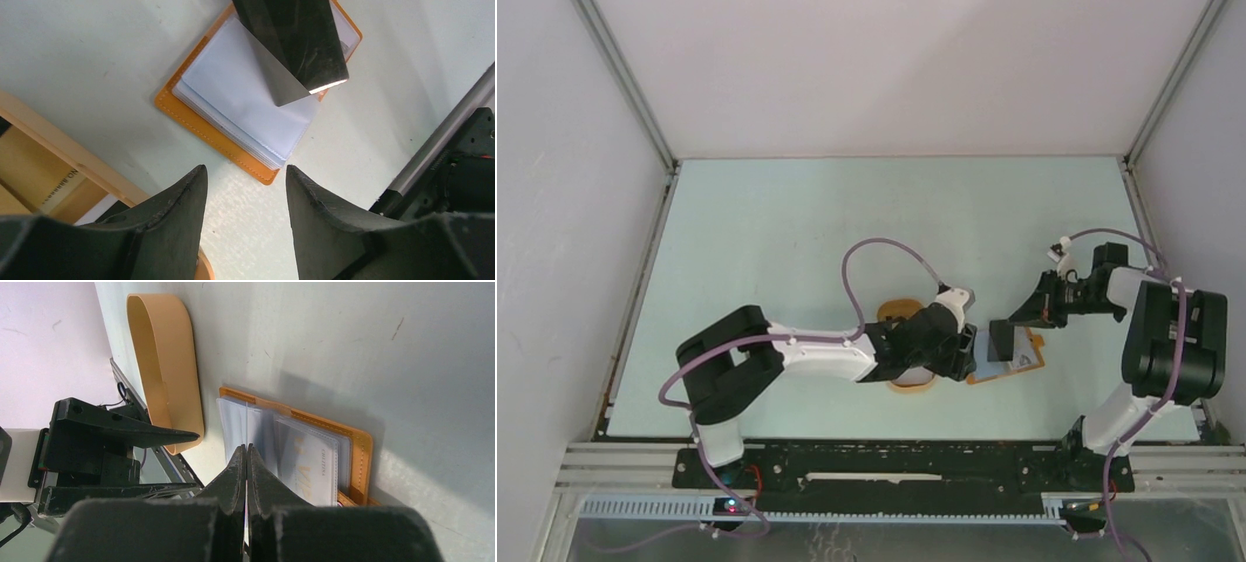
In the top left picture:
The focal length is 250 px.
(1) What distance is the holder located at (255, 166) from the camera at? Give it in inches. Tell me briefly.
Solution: Along the camera's viewing axis, the holder located at (255, 166) is 7.3 in out.
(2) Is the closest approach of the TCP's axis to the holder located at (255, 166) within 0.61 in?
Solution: No
